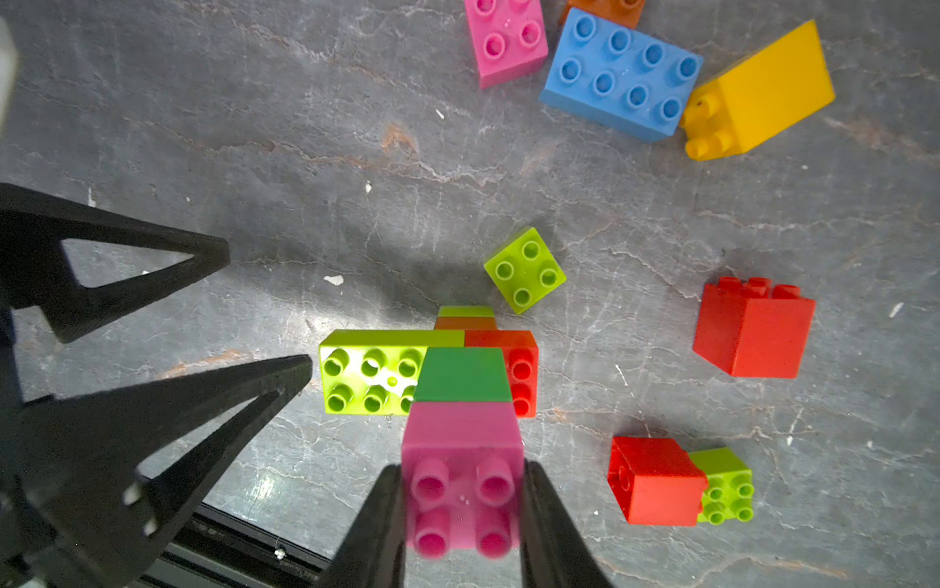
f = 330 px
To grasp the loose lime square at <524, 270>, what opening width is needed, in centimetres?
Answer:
3.1 centimetres
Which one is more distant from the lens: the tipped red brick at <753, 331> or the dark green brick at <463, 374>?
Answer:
The tipped red brick
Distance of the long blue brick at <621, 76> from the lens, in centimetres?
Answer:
14.8 centimetres
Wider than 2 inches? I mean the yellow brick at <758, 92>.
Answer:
No
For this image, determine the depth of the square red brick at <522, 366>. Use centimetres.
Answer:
14.5 centimetres
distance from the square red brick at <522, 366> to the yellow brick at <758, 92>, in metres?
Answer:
0.145 metres
